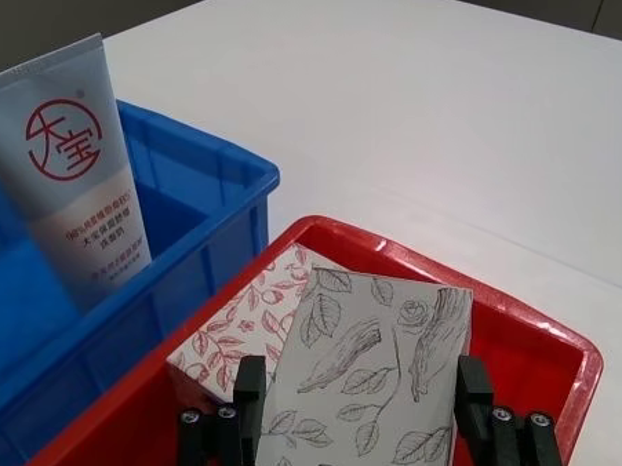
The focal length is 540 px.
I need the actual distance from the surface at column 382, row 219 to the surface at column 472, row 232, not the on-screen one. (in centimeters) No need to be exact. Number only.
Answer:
8
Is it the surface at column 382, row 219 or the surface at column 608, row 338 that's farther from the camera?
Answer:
surface at column 382, row 219
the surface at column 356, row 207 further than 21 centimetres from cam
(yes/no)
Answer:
yes
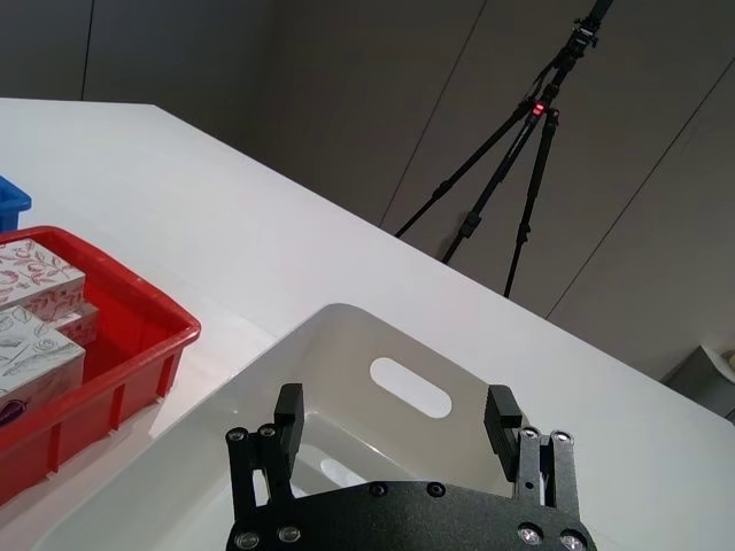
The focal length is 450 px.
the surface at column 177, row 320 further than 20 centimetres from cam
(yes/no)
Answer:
yes
